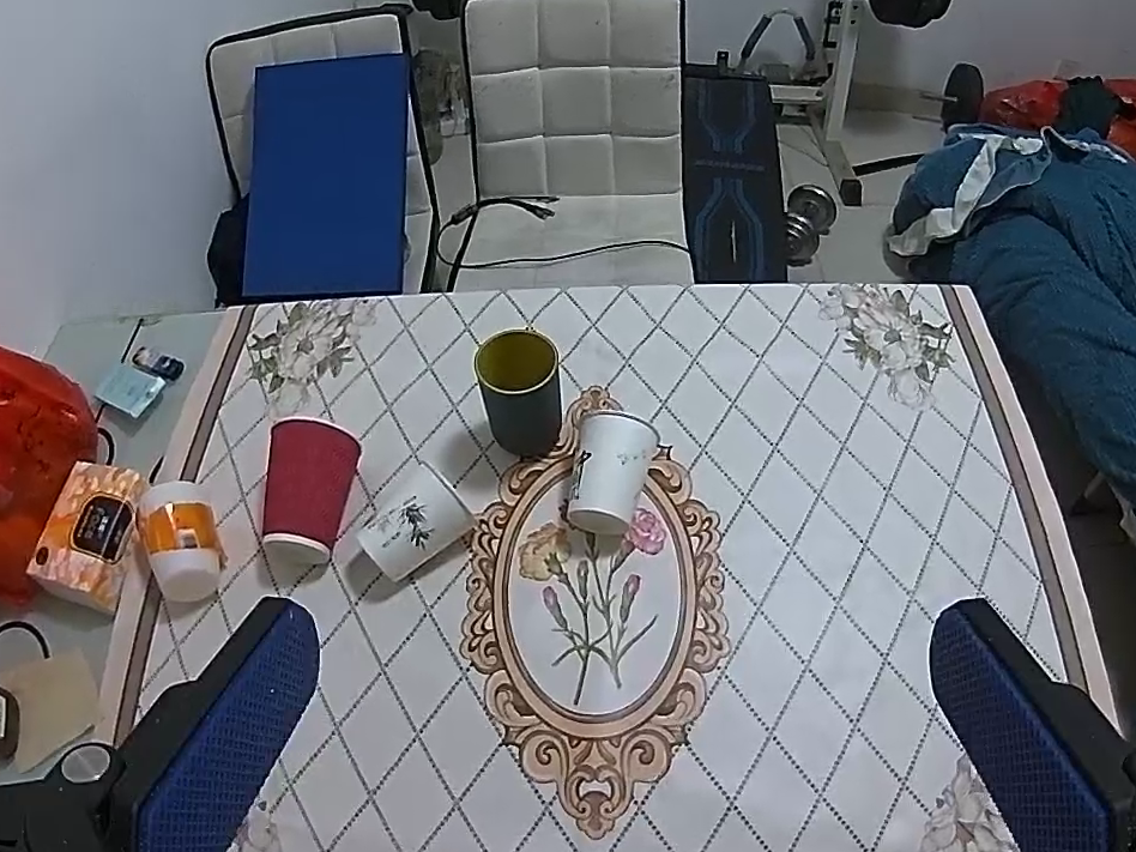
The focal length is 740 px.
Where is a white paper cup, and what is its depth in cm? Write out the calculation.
Position in the image: (612, 469)
Endpoints: (592, 534), (623, 413)
Apparent size = √((623 - 592)² + (534 - 413)²) = 125 px
Physical size ≈ 11.0 cm
Depth = focal length · physical size / apparent size = 740 · 11.0 / 125 = 65.1 cm
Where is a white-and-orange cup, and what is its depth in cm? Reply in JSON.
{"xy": [181, 523], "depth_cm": 59.1}
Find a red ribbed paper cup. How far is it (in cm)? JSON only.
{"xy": [309, 487], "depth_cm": 62.0}
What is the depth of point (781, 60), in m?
2.608
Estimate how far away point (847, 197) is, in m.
2.499
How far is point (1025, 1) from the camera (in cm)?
229.2
